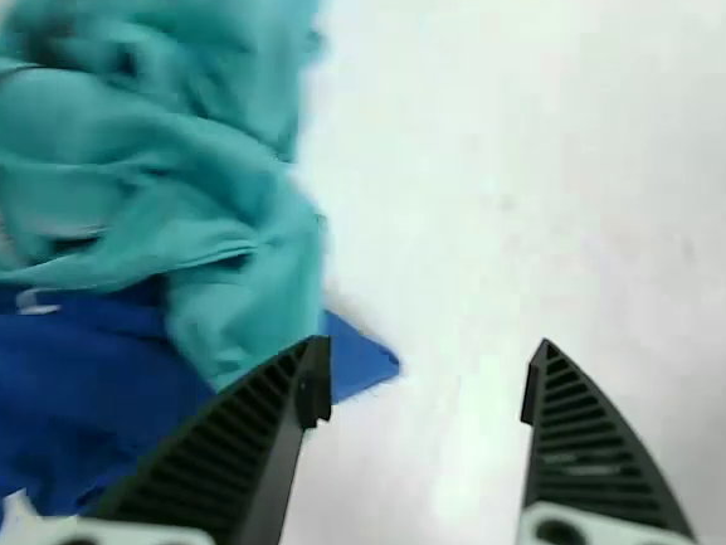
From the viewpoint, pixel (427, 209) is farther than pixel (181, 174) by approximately 2 in.
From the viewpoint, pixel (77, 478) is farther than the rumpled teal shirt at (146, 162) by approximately 2 in.
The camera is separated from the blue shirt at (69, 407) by 9 in.
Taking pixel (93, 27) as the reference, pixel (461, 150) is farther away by 2 in.
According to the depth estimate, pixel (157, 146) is 7 in from the camera.
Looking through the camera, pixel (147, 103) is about 7 in away.
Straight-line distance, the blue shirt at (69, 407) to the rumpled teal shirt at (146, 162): 4 in.
